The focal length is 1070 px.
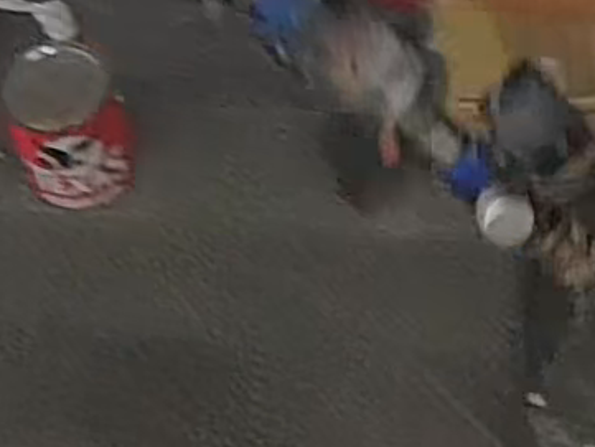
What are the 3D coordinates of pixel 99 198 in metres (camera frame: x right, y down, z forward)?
(-0.295, -0.037, 1.596)

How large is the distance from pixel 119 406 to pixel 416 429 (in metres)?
0.411

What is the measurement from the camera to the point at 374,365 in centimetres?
146.5

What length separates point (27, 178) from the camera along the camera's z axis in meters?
1.599

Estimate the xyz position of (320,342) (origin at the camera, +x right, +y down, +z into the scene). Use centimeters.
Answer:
(3.2, 16.5, 148.8)

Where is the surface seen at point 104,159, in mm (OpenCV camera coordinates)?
(-279, -93, 1545)

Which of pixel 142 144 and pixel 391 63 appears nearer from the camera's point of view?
pixel 391 63

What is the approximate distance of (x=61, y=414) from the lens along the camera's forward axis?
1472 millimetres

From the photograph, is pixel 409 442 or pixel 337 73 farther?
pixel 409 442

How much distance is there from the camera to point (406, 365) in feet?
4.789

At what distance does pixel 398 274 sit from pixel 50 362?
50.2 centimetres

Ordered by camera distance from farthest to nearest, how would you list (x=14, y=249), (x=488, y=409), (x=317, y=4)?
(x=14, y=249) → (x=488, y=409) → (x=317, y=4)

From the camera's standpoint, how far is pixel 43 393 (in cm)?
148.2

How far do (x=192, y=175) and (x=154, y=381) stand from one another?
313mm

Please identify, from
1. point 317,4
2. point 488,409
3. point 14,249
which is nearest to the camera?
point 317,4

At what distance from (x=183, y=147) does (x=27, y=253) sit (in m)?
0.278

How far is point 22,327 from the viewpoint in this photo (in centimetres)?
152.4

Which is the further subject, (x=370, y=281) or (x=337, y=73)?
(x=370, y=281)

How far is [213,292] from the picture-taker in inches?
61.54

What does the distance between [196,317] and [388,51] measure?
119.9 cm

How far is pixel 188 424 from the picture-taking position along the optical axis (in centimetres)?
147.0

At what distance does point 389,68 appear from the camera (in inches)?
14.74

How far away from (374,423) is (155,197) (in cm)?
47.6
